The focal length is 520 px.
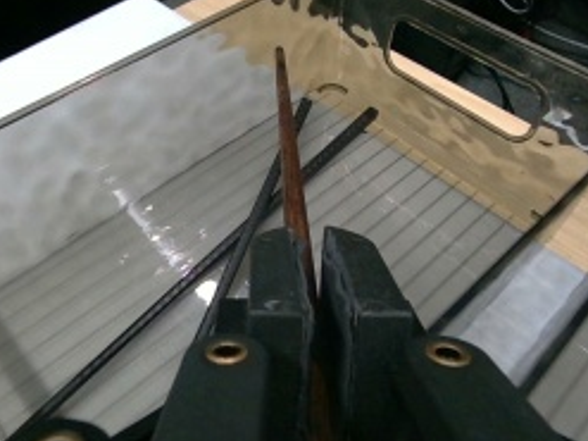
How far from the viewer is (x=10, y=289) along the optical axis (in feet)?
0.72

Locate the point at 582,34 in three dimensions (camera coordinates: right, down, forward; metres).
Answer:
(0.734, -0.476, 1.390)

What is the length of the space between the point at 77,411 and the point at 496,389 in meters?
0.17

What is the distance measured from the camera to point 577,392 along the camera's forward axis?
205 millimetres

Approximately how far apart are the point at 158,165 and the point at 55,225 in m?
0.06

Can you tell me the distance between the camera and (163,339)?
209 millimetres

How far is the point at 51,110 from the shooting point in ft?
0.62

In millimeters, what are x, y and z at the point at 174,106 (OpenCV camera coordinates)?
(-55, -52, 236)

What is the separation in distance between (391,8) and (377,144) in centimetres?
6.7

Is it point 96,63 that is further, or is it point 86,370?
point 96,63

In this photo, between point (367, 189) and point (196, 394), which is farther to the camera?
point (367, 189)

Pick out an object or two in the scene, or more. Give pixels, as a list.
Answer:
- thin brown wooden chopstick [296,201]

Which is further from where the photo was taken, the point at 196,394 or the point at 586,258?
the point at 586,258

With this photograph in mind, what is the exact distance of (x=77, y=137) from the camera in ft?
0.68

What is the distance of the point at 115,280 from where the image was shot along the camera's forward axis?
0.737 feet

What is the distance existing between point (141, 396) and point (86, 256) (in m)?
0.07

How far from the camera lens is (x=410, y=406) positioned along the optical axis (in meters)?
0.07

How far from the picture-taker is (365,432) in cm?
7.7
